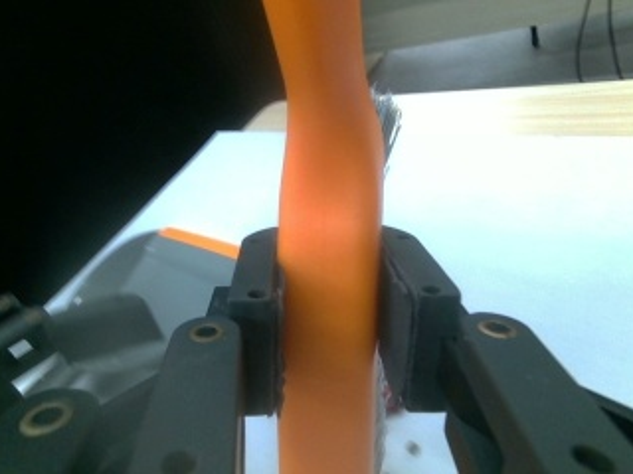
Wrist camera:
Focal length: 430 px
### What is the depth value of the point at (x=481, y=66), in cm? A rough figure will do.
around 165 cm

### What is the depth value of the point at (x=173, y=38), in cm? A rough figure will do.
around 106 cm

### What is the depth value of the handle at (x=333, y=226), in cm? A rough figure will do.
around 9 cm

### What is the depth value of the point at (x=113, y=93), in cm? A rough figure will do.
around 99 cm

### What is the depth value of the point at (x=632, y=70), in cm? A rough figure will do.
around 128 cm

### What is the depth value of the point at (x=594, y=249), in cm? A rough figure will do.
around 25 cm

